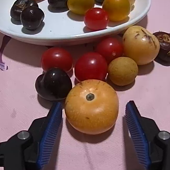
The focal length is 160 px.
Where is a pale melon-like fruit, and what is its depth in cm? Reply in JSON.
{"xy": [141, 44], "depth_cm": 14.6}
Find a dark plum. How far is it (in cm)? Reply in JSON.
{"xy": [56, 83], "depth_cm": 12.6}
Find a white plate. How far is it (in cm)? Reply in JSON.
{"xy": [59, 30], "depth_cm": 19.9}
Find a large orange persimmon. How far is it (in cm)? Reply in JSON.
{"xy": [92, 106], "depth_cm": 10.9}
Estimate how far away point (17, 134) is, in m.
0.075
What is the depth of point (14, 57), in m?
0.177
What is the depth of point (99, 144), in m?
0.117
